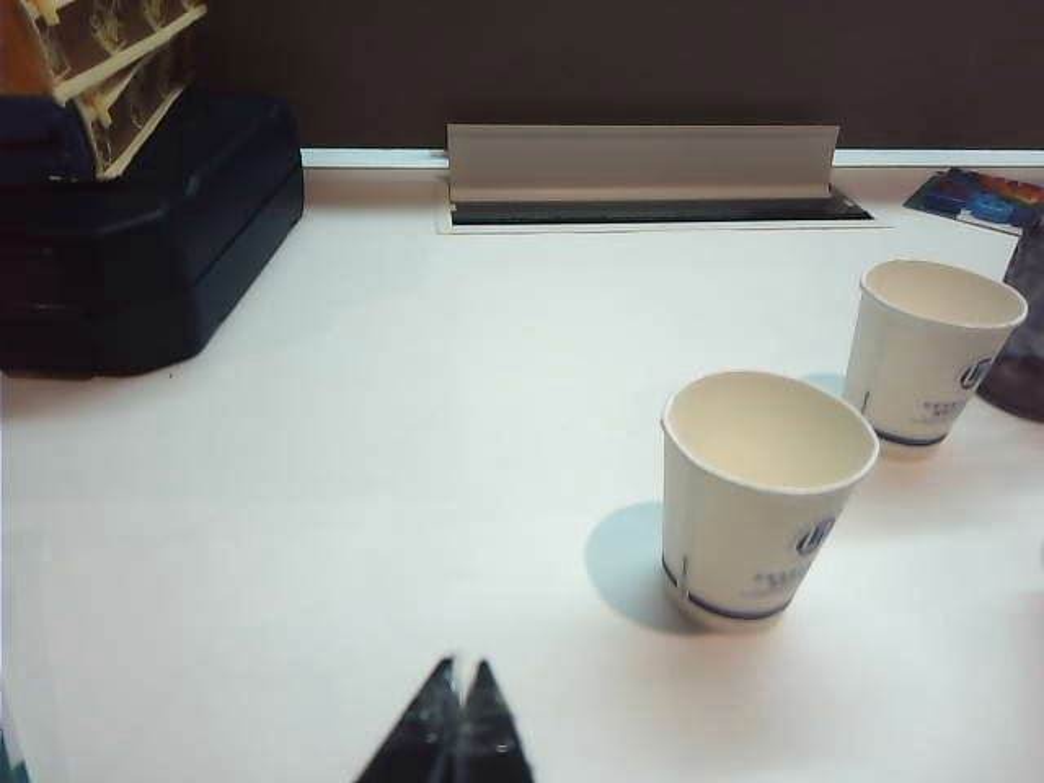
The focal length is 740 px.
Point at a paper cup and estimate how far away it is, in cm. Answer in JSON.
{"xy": [767, 455], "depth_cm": 30.7}
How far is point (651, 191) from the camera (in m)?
0.704
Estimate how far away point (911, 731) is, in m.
0.266
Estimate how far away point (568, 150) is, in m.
0.681
